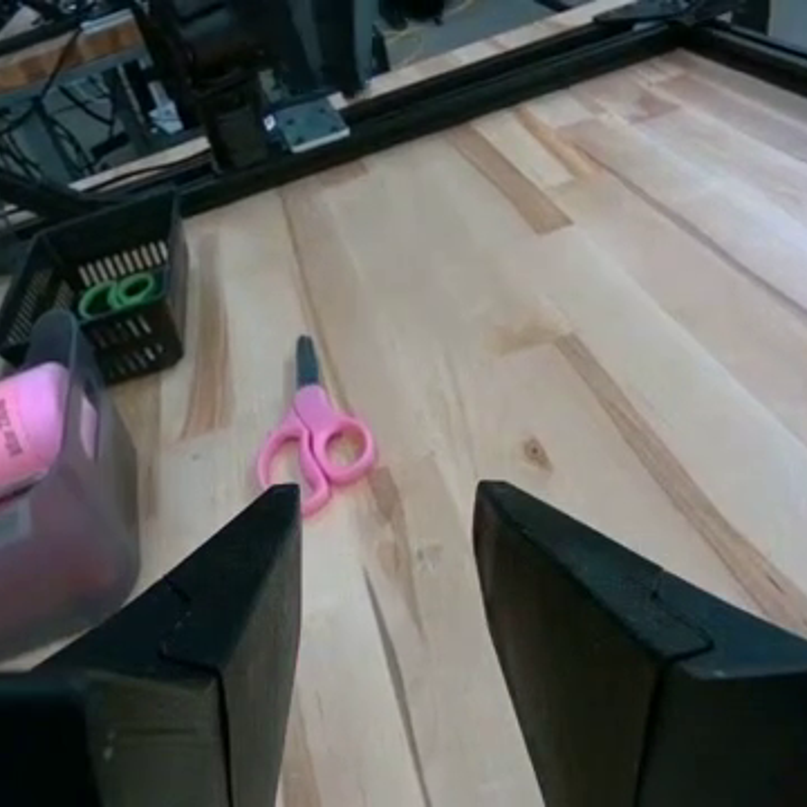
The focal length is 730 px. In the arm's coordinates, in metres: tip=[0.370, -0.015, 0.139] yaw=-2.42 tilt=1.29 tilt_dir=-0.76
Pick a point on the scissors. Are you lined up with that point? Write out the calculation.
Scissors: at (317, 444)
Where the gripper would land, going straight down: below the image
Error right in the image ≈ -0.064 m
Error up in the image ≈ 0.191 m
Image right, in the arm's axes = (cos(yaw), sin(yaw)) = (cos(-2.42), sin(-2.42)) = (-0.751, -0.661)
Image up, in the arm's axes = (-sin(yaw), cos(yaw)) = (0.661, -0.751)
Move = error right · image right + error up · image up = -0.064 · (-0.751, -0.661) + 0.191 · (0.661, -0.751) = (0.174, -0.101) m
Goal = tip + move = (0.370, -0.015) + (0.174, -0.101) = (0.544, -0.116) m
Distance to move = √(0.174² + (-0.101)²) = 0.201 m
Lined up (within 0.02 m)? 0.201 ≥ 0.02, so no
